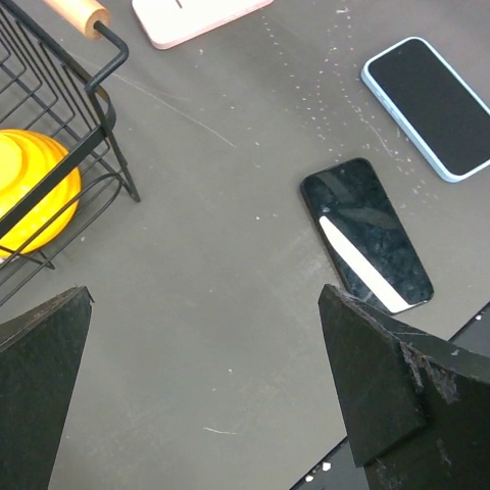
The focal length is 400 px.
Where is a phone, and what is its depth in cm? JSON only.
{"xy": [445, 119], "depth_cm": 38.3}
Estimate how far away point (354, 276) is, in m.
0.357
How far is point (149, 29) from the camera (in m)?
0.429
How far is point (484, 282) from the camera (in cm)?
35.6
